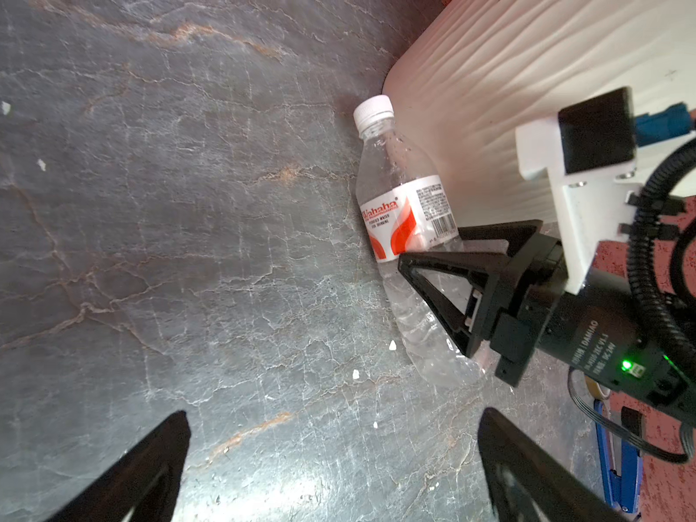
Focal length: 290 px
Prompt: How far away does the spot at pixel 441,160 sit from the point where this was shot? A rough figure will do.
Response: About 0.27 m.

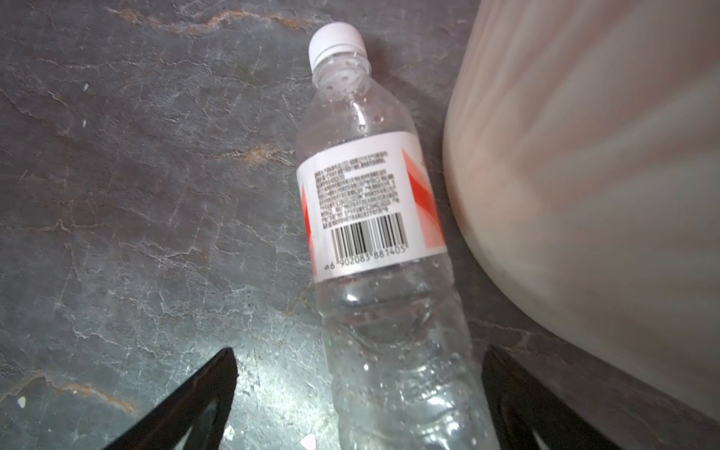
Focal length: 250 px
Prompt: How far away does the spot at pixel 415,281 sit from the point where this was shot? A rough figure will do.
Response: About 0.09 m.

